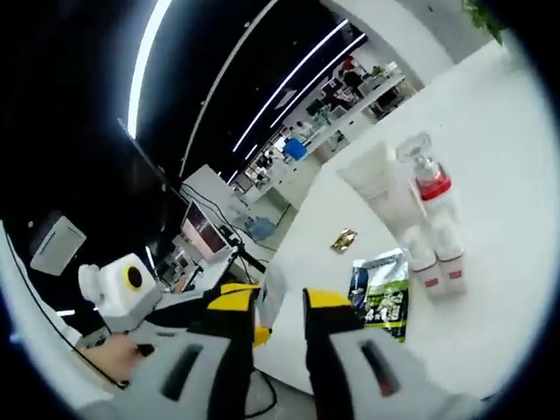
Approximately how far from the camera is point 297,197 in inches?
121.43

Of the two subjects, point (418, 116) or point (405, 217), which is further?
point (418, 116)

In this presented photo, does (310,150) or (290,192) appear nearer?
(310,150)

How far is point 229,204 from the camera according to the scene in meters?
4.510

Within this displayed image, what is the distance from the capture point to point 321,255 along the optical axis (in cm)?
44.4

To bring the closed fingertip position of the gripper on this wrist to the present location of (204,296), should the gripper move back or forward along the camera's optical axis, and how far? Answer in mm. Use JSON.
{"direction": "forward", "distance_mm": 44}

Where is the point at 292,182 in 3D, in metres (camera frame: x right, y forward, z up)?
(0.227, 2.952, 0.430)

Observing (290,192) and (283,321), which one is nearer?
(283,321)

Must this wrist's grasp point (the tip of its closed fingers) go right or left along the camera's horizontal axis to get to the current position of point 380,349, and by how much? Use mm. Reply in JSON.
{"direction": "right", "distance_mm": 24}

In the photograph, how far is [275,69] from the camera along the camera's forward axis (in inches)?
132.08

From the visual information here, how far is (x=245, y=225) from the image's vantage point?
4121 millimetres

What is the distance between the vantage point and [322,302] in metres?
0.087

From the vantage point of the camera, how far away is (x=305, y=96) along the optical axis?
4817 mm

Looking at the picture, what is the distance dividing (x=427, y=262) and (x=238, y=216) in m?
4.366

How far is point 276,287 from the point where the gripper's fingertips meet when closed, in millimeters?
21

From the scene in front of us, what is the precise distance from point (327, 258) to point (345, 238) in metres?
0.064

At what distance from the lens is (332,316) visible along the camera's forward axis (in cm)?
7.2

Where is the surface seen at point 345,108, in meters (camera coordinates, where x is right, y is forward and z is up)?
(1.453, 3.394, 2.207)

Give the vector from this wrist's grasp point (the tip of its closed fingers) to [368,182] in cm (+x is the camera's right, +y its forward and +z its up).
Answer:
(7.5, 3.3, 8.1)

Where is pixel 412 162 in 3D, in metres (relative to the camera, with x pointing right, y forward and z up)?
(0.119, 0.127, 0.041)

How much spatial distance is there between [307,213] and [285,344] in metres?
0.547

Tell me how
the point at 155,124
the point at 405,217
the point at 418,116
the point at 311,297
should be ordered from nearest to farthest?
the point at 311,297 → the point at 405,217 → the point at 418,116 → the point at 155,124

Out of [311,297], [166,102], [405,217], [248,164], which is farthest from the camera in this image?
[248,164]

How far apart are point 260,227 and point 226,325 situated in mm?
3643

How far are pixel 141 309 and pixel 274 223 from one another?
148.39 inches

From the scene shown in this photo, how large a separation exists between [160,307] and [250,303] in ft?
0.472

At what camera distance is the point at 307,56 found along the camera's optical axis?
3385 mm
